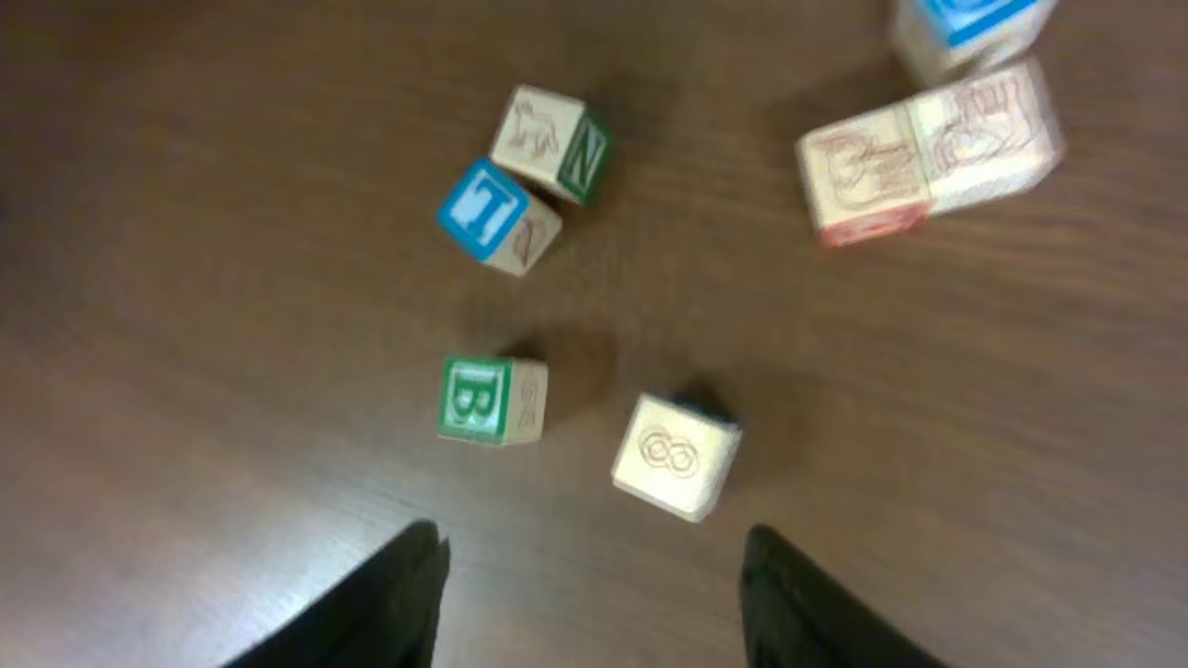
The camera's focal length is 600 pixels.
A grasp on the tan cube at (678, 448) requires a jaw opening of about 0.034 m.
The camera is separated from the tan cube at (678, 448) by 0.191 m.
